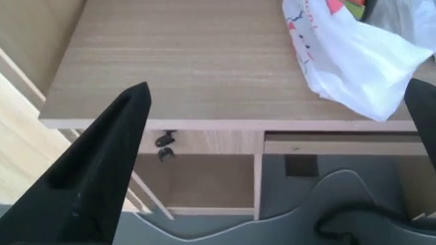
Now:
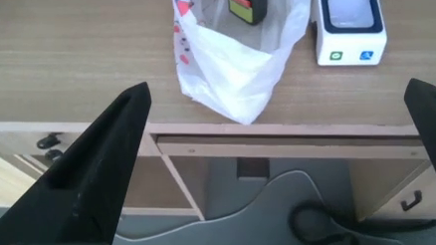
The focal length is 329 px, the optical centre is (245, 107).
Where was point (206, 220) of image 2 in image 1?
[259, 220]
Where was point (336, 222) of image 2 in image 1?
[390, 221]
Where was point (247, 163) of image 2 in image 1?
[294, 162]
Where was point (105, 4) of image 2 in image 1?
[203, 1]
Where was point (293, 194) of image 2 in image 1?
[344, 193]
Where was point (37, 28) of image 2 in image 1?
[140, 25]
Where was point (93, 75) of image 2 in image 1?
[210, 72]
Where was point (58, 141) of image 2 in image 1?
[172, 139]
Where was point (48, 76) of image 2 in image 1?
[164, 73]
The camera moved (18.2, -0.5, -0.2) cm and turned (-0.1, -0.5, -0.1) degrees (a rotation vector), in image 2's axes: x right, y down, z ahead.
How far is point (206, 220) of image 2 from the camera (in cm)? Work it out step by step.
Match in image 1: (259, 220)
Lens distortion: small
Corrected for the turn = (259, 220) rotated by (0.1, 0.5, 0.1) degrees = (262, 219)
Parallax in x = 262 - 206 = 56 px
Pixels from centre = 262 - 245 = 17 px
Depth = (focal length * move right - pixels from centre * move ahead) / parallax = (329 * 18.2 - 17 * (-0.2)) / 56 = (5987.8 - (-3.4)) / 56 = 5991.2 / 56 = 107.0 cm
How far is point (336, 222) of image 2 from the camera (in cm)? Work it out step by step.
Match in image 1: (390, 221)
Lens distortion: small
Corrected for the turn = (390, 221) rotated by (0.1, 0.5, 0.1) degrees = (393, 221)
Parallax in x = 393 - 336 = 57 px
Pixels from centre = 393 - 245 = 148 px
Depth = (focal length * move right - pixels from centre * move ahead) / parallax = (329 * 18.2 - 148 * (-0.2)) / 57 = (5987.8 - (-29.6)) / 57 = 6017.4 / 57 = 105.6 cm
